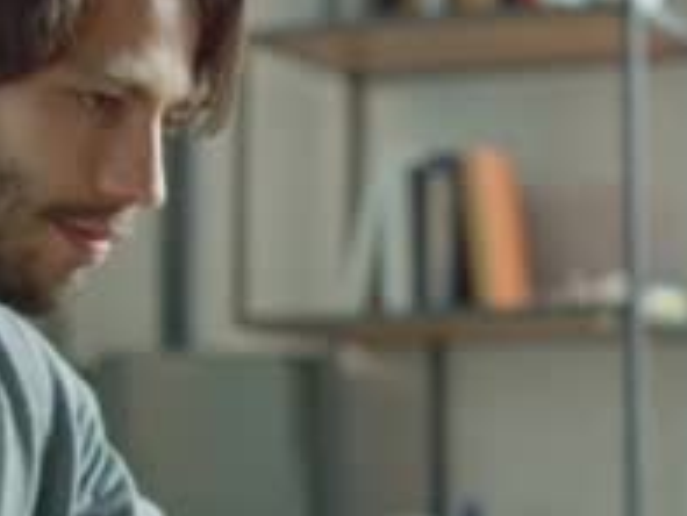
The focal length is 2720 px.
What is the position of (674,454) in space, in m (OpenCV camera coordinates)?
(0.43, 0.26, 3.55)

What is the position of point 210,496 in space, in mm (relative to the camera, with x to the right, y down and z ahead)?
(-169, 304, 3462)

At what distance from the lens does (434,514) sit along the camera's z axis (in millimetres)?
3678

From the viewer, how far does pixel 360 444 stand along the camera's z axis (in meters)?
3.72

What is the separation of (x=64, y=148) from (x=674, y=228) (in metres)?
2.06

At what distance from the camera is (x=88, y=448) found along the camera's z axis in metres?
1.84

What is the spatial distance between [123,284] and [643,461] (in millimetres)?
815

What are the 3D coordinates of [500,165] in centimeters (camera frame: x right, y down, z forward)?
(20, -12, 353)

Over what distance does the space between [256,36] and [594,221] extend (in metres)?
0.51

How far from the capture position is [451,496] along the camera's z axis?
12.1ft

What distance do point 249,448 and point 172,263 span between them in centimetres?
37

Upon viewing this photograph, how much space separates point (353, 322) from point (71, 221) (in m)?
1.86

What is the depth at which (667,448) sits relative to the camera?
11.7 feet

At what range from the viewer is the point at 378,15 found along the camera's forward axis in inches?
137

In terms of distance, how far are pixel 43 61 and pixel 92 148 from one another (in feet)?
0.20

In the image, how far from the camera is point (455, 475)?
368cm

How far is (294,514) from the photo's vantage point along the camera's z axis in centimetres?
353

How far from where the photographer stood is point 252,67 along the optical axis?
150 inches
